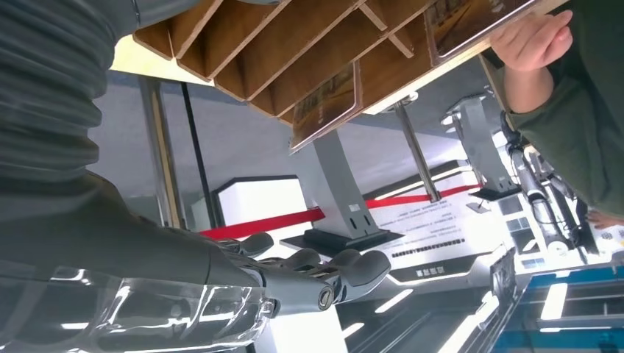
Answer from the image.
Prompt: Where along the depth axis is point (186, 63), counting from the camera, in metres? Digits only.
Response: 0.189

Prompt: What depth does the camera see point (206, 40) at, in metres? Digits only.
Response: 0.199

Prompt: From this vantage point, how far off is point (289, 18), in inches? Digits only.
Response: 7.3

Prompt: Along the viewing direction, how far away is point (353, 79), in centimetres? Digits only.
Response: 17.6

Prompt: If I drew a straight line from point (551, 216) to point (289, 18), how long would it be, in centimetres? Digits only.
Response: 174.4

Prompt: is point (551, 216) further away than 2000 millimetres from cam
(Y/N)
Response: N.

